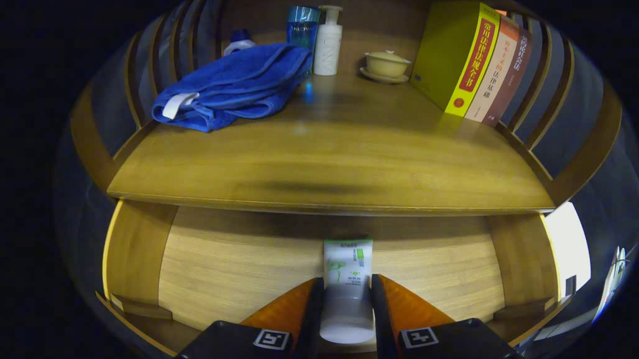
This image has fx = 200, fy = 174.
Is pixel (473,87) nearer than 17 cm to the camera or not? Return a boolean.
False
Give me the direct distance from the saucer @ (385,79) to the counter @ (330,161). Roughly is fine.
27 cm
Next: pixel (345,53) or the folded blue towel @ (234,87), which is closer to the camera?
It's the folded blue towel @ (234,87).
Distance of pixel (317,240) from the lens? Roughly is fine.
The depth is 23 cm.
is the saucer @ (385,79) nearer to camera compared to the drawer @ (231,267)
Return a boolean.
False
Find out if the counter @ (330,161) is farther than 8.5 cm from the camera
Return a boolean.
True
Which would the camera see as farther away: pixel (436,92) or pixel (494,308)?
Pixel (436,92) is further away.
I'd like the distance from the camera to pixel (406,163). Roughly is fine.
Depth: 16 cm.
